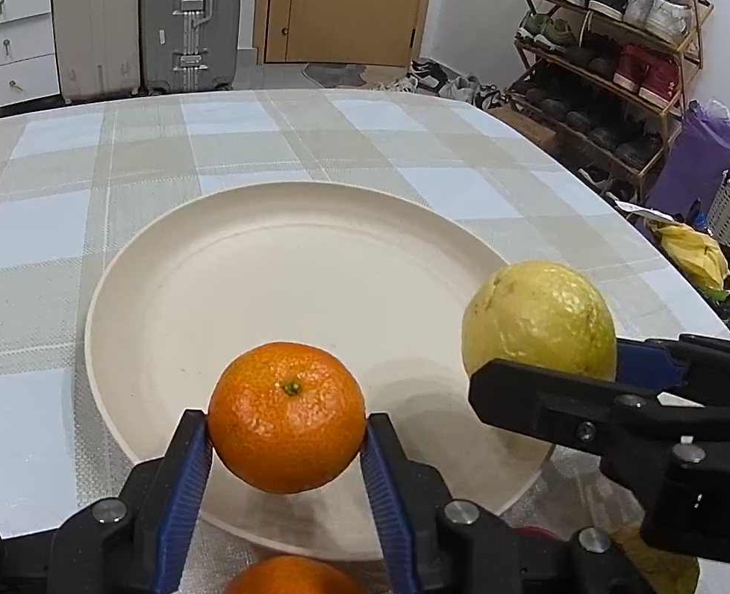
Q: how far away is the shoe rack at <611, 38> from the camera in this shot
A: It's about 147.6 cm away.
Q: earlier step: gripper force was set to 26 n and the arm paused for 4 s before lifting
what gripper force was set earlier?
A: the gripper force was set to 26 n.
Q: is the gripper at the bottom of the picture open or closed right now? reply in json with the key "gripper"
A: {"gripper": "closed around an object"}
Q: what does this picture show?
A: it shows robot grippers holding two pieces of fruit over a cream plate on a checked table.
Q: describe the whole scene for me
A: two black grippers are working over a round cream plate on a checked tablecloth, one holding an orange citrus fruit and the other a yellowish round fruit. more fruit is partly visible at the bottom edge. in the background there are suitcases, a wooden door and a rack full of shoes.
